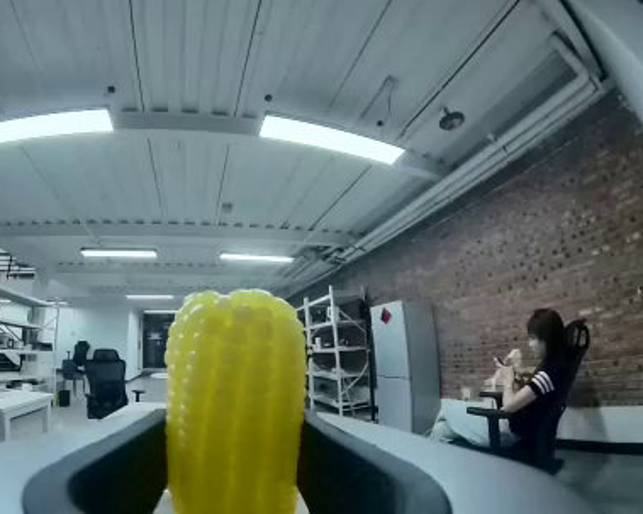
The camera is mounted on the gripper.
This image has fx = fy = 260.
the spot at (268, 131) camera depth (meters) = 1.63
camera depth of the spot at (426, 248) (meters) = 3.31
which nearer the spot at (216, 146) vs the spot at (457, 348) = spot at (216, 146)
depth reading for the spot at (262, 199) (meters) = 3.04
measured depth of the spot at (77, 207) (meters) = 2.17
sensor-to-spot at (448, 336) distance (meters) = 2.88
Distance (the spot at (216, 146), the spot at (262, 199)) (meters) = 1.03
